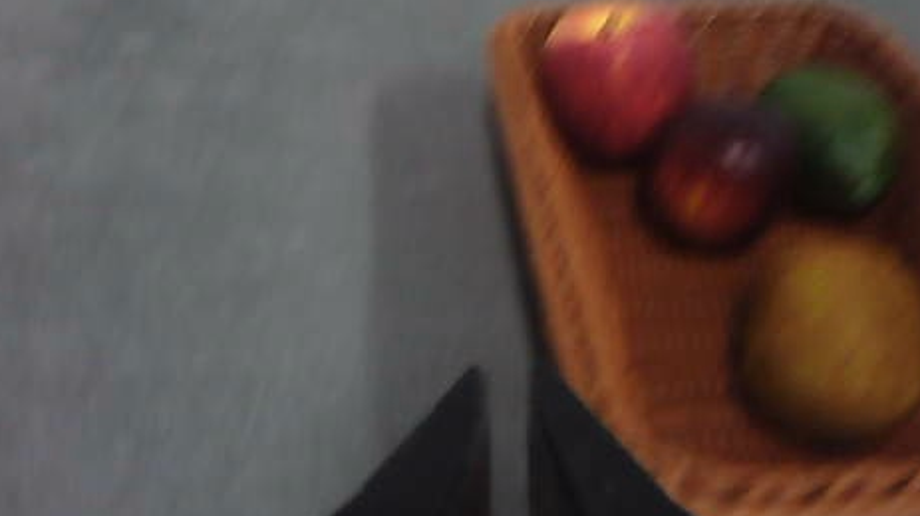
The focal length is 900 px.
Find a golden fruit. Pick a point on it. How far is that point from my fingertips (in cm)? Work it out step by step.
Where the fingertips would meet: at (517, 392), depth ≈ 12.3 cm
Golden fruit: at (837, 336), depth ≈ 27.9 cm
Ahead = object depth - fingertip depth = 27.9 - 12.3 = 15.6 cm
Right of the fingertips ≈ 10.0 cm
Down from the fingertips ≈ 2.0 cm
Straight-line distance = sqrt(ahead^2 + right^2 + down^2) = sqrt(15.6^2 + 10.0^2 + 2.0^2) = 18.6 cm
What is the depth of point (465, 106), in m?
0.480
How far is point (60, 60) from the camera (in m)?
0.499
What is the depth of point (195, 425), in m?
0.305
